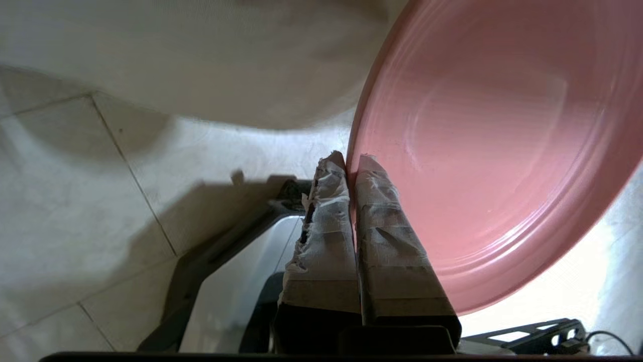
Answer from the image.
> Tell me how far into the scene the spot at (433, 173) sits, measured from the camera. Use m.
About 0.176 meters.
> Of the spot at (140, 287) and the plate at (492, 150), which is a longer way from the camera?
The spot at (140, 287).
> Say how far the spot at (140, 287) is from the plate at (492, 150). Use m.
About 0.698 meters.
> Report the point-to-point distance between the spot at (285, 235) and the spot at (548, 333). Use m.
About 0.448 meters.
> What is the depth value of the spot at (62, 331)? Use m.
About 0.611 meters.
> What's the depth of the spot at (285, 235) in this frame? Use m.
About 0.485 meters.
